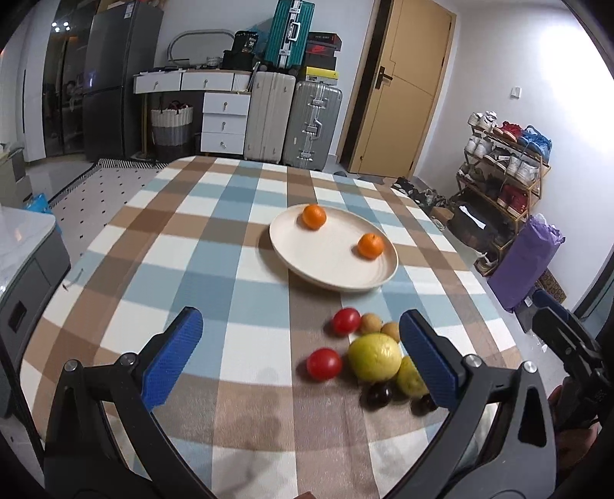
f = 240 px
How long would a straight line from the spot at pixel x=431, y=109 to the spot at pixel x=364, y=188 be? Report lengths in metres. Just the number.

2.87

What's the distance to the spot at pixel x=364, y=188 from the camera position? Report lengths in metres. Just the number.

0.80

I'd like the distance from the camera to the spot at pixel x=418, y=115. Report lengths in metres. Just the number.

2.57

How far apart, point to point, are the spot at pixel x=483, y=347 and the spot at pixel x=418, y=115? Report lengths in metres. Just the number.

3.19

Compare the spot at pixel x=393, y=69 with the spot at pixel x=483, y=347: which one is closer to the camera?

spot at pixel x=483, y=347

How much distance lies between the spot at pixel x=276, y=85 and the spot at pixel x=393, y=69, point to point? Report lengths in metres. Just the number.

1.55

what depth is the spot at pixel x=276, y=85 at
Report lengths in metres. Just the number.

1.72

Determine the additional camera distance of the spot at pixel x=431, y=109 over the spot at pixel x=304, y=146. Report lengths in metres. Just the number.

0.47

